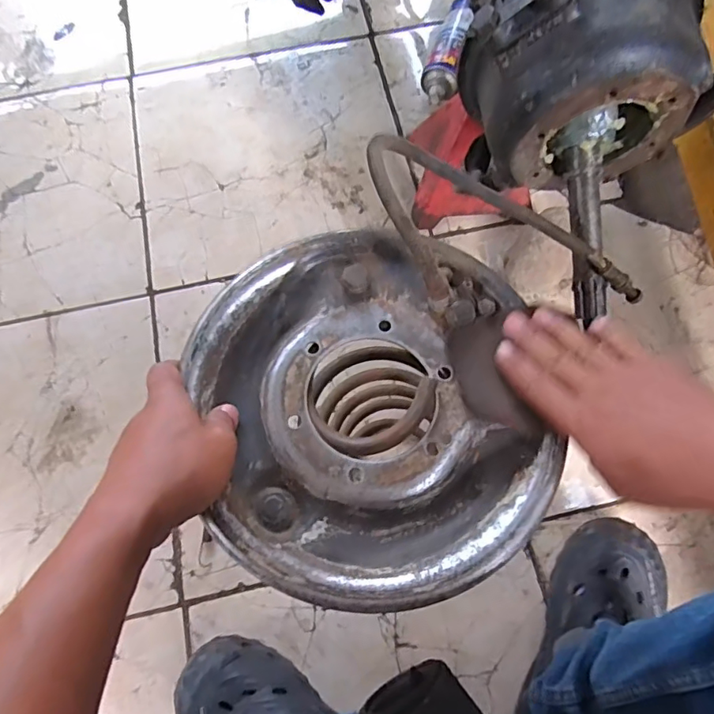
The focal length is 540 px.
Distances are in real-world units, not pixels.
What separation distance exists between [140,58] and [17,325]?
486mm

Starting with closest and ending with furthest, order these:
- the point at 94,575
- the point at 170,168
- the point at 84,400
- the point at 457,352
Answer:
the point at 94,575, the point at 457,352, the point at 84,400, the point at 170,168

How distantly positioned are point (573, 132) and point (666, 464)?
0.956ft

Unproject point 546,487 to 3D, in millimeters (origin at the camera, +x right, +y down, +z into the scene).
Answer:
(125, 86, 352)

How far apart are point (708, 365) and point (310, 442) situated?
603mm

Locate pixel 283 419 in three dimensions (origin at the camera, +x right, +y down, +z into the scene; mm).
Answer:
(-51, 44, 375)

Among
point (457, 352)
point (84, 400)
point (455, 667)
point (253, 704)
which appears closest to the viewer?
point (457, 352)

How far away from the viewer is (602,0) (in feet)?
1.258

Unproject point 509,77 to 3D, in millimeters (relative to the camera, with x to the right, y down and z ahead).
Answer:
(118, -217, 415)

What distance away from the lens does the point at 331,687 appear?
1.898ft

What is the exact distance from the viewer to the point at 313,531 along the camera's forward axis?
1.169 feet

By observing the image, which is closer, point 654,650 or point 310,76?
point 654,650

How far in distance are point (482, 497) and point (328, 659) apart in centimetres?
34.0

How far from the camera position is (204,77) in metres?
0.865

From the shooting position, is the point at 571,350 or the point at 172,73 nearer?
the point at 571,350

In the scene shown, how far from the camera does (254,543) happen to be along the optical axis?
0.337 meters

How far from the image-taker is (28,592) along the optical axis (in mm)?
231

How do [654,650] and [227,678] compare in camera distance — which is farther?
[227,678]

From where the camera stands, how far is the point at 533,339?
1.241ft

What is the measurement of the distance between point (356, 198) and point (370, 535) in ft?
1.828

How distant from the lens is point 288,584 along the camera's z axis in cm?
32.8

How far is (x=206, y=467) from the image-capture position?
1.025 feet

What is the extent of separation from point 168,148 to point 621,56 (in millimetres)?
660
